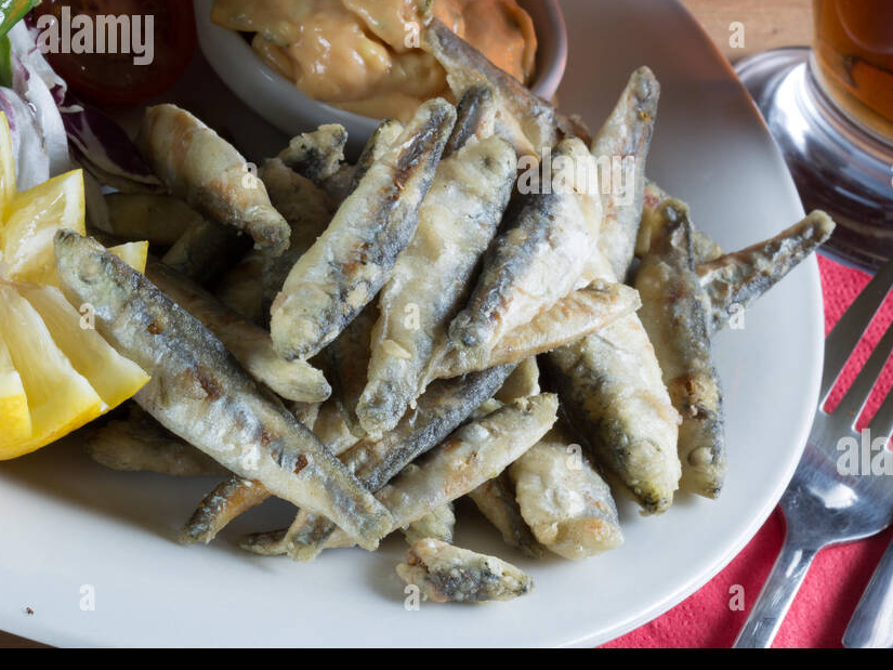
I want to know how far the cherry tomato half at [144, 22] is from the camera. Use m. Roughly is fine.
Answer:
0.48 metres
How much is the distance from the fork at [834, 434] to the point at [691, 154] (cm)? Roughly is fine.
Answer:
9 centimetres
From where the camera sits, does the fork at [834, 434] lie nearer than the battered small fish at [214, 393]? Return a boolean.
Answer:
false
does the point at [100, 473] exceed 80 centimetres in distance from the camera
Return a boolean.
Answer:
false
